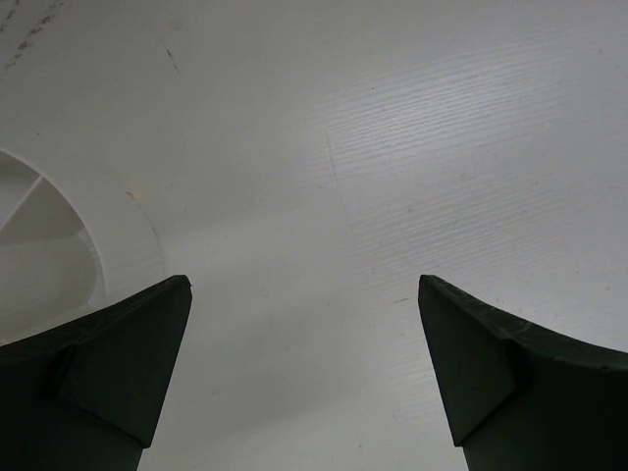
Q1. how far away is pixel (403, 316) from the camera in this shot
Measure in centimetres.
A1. Approximately 27.8 cm

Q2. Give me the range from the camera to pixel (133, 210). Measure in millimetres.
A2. Approximately 231 mm

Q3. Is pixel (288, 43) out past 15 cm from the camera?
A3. Yes

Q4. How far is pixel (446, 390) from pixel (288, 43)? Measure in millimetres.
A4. Approximately 237 mm

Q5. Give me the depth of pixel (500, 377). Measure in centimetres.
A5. Approximately 8.4 cm

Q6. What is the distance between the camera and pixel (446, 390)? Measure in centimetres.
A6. Approximately 11.9 cm

